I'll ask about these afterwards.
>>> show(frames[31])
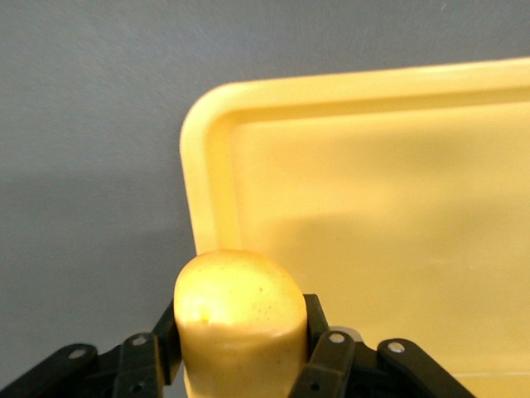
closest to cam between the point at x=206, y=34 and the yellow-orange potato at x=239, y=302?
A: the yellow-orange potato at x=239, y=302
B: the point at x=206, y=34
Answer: A
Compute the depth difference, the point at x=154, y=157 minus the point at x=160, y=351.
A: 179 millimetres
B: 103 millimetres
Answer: B
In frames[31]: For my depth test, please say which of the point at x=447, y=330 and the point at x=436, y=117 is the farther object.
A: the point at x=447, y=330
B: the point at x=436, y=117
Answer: A
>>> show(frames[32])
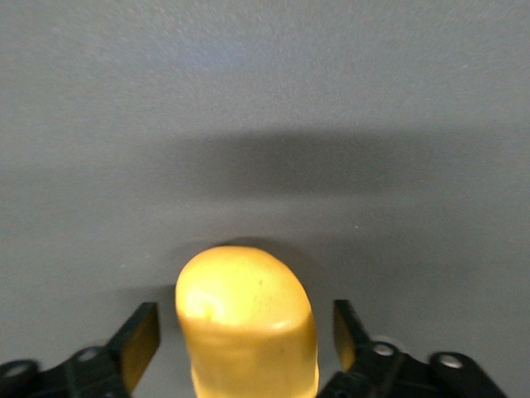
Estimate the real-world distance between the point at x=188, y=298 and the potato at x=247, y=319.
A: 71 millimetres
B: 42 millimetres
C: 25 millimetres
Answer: C
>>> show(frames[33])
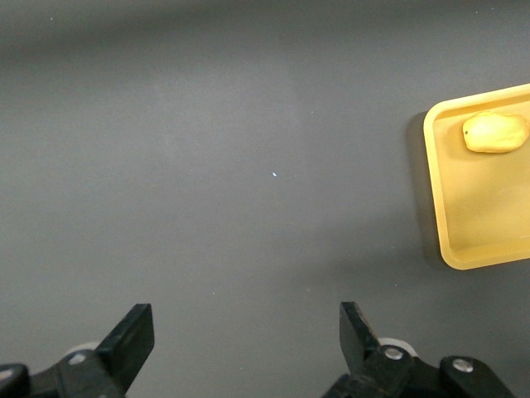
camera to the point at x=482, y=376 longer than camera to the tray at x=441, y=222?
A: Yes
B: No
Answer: B
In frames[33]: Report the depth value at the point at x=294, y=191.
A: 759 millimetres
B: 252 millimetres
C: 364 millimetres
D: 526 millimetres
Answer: D
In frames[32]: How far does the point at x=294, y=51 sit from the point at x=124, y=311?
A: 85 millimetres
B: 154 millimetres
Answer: B
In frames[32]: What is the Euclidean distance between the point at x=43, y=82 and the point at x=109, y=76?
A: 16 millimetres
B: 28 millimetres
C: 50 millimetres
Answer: B
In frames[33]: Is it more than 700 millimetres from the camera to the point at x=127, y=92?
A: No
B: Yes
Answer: A
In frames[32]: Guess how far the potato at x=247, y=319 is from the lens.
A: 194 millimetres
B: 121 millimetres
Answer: B
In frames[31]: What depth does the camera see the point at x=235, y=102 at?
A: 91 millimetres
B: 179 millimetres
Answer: B
